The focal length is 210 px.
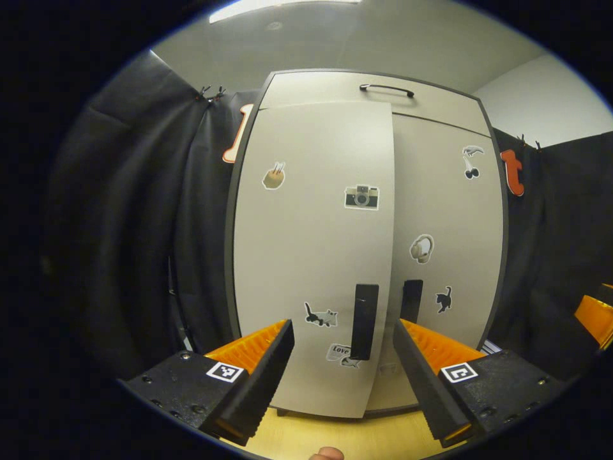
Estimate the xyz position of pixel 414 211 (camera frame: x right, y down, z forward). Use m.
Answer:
(0.167, -0.034, 0.287)

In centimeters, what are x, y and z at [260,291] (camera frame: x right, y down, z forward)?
(-6.9, 9.7, 27.6)

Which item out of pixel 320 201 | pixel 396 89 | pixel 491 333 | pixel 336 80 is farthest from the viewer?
pixel 491 333

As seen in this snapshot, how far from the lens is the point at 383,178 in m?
0.231

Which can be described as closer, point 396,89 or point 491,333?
point 396,89

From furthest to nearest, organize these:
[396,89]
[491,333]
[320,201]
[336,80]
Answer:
[491,333] > [336,80] > [396,89] > [320,201]

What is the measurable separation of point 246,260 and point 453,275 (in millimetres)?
331

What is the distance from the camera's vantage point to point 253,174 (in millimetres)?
287

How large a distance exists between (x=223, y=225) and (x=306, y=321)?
52.8 centimetres

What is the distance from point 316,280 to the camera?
9.90 inches

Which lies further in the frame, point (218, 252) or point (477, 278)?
point (218, 252)

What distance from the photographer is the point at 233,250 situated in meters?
0.292

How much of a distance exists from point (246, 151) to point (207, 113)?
659 millimetres

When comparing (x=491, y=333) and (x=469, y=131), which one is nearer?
(x=469, y=131)

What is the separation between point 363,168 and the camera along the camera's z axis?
239mm

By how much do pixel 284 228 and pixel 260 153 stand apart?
138 millimetres

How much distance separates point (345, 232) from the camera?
242 millimetres

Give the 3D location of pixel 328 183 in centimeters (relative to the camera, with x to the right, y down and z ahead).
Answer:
(2.6, -6.7, 25.1)

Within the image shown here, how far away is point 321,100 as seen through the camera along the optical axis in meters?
0.332

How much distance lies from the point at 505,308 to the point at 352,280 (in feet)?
2.216

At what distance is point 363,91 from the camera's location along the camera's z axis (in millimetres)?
321

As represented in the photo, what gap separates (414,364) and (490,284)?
0.328 metres

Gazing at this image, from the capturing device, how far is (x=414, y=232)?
0.285 m
